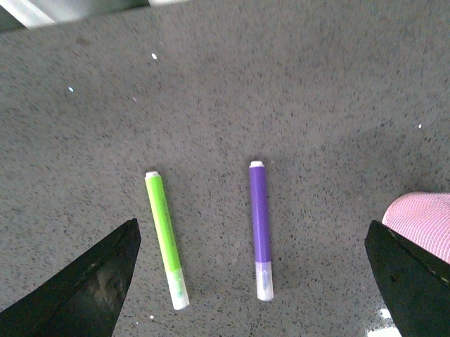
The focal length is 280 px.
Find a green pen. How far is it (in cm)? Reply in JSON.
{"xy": [153, 180], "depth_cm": 27.2}
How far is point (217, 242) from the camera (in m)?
0.277
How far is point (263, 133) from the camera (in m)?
0.290
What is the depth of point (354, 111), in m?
0.293
